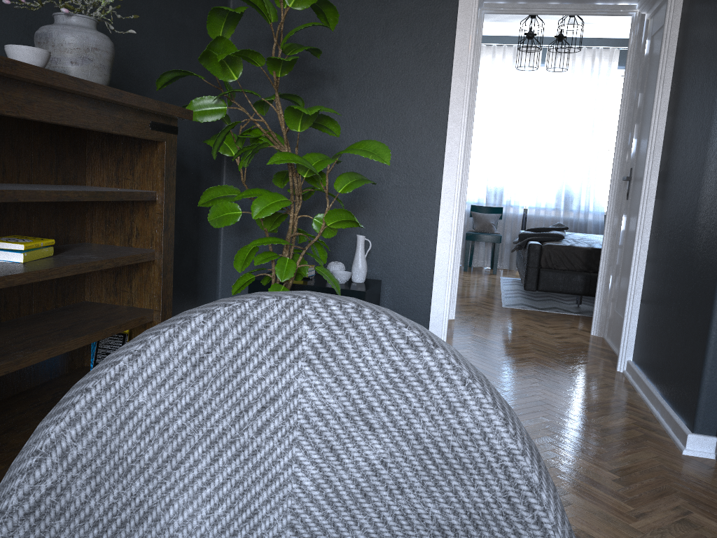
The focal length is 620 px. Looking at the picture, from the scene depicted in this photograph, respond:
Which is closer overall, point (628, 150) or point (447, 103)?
point (447, 103)

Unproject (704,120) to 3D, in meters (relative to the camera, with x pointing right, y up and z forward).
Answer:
(1.47, 0.68, 2.64)

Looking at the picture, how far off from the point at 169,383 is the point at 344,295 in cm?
269

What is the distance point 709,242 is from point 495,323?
223 centimetres

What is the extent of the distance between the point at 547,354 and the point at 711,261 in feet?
4.90

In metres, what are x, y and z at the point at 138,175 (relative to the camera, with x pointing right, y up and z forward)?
(-0.87, 0.41, 2.46)

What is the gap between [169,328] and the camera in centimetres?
57

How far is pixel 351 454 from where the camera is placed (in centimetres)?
59

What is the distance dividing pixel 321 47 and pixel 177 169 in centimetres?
112

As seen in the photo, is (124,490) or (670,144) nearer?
(124,490)

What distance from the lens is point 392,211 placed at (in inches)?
144

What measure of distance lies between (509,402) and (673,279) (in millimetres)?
942

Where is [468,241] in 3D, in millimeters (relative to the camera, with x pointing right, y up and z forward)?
(1329, 453, 7482)

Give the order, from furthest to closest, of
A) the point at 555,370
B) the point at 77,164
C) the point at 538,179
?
the point at 538,179, the point at 555,370, the point at 77,164

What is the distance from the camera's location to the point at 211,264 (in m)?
3.84

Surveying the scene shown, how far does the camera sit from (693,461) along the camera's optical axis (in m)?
2.32

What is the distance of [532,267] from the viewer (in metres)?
5.22

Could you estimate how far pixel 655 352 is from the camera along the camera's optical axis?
9.88 feet

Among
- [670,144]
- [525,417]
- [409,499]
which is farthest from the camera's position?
[670,144]

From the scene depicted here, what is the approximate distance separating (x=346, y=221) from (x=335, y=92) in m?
1.40

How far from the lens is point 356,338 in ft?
1.96

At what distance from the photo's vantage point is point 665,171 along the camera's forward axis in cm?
317

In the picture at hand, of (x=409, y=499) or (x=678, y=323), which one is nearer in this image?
(x=409, y=499)
